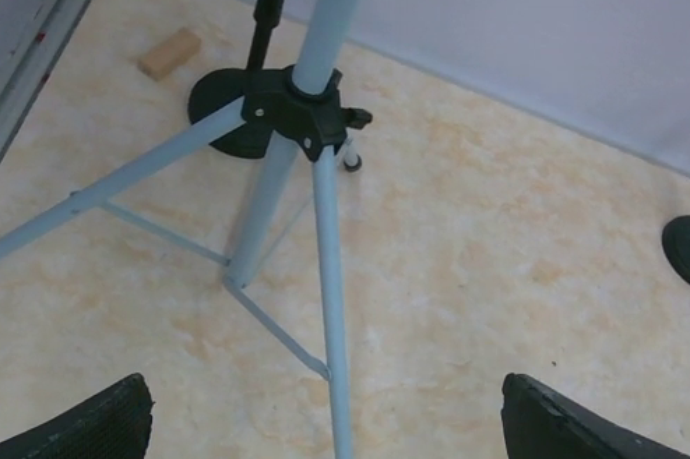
(1) Would swinging the camera left bring the tripod leg @ 224,119 closer to the middle of the image?
Solution: Yes
(2) Imagine arms parked at each side of the frame. Which arm, left or right, would need to stretch less to reach the tripod leg @ 224,119?
Solution: Left
